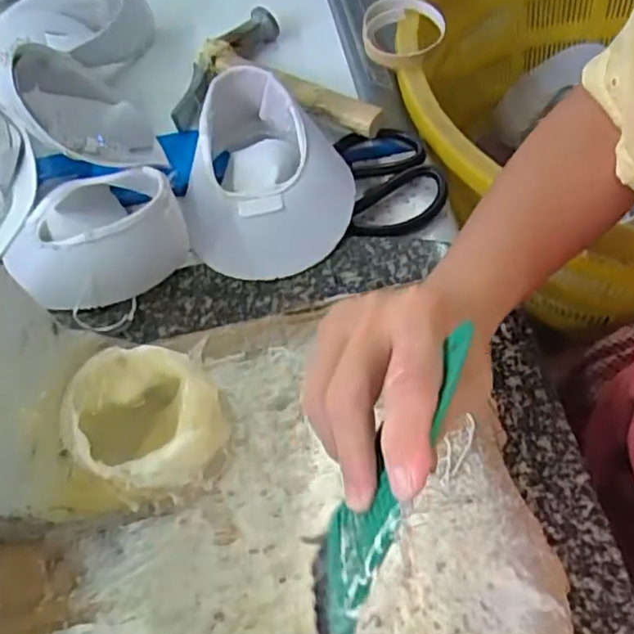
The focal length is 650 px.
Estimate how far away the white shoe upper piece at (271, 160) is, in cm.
46.4
